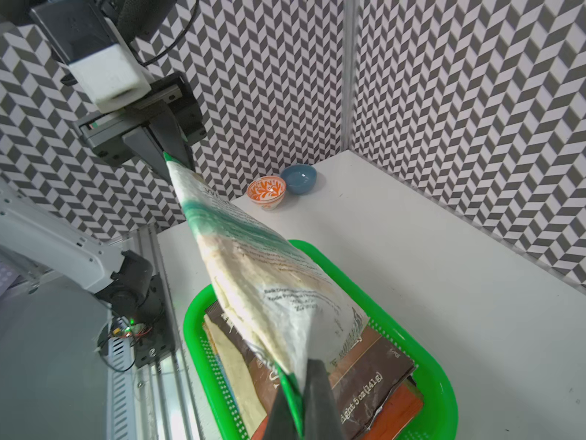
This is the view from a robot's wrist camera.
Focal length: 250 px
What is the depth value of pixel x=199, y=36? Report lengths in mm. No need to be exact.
572 millimetres
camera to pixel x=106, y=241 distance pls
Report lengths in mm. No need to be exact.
676 millimetres
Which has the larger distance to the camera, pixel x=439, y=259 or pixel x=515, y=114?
Pixel x=439, y=259
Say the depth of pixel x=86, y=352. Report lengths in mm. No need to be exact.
464 millimetres
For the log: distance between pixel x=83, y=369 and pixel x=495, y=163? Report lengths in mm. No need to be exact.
896 millimetres
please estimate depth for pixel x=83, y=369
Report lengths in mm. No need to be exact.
442 millimetres
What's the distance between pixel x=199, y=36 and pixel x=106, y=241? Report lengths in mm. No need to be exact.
556 millimetres
